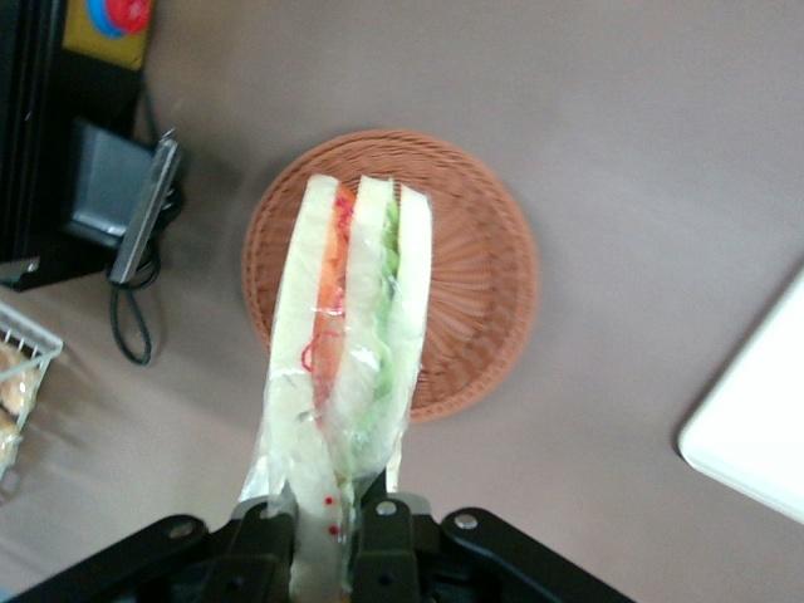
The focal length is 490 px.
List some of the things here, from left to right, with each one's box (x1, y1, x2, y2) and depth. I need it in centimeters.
1. white wire basket: [0, 302, 63, 480], 60.8 cm
2. white tray: [0, 302, 63, 480], 61.6 cm
3. wrapped bread: [0, 342, 40, 417], 58.2 cm
4. black electronic device: [0, 0, 144, 290], 41.9 cm
5. yellow emergency stop box: [63, 0, 151, 70], 42.3 cm
6. brown wicker basket: [244, 129, 538, 421], 51.4 cm
7. white tray: [680, 270, 804, 523], 52.0 cm

